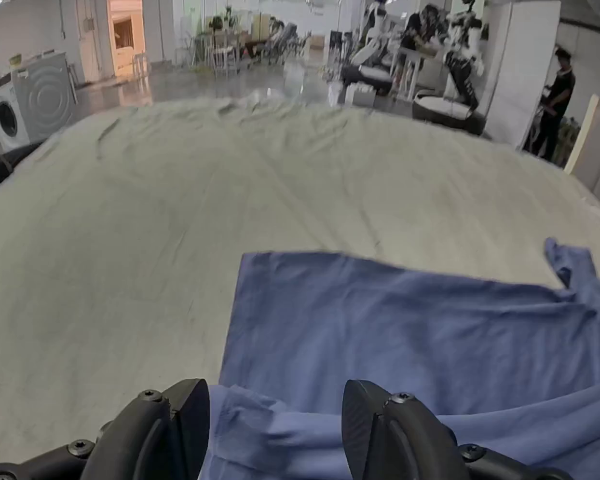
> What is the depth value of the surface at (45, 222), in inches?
Around 11.5 in
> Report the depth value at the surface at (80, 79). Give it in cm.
Around 445.4 cm
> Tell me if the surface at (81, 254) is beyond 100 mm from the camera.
Yes
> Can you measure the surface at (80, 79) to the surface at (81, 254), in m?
Around 7.599 m
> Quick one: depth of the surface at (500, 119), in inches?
Around 95.1 in
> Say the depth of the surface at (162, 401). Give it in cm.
Around 7.3 cm
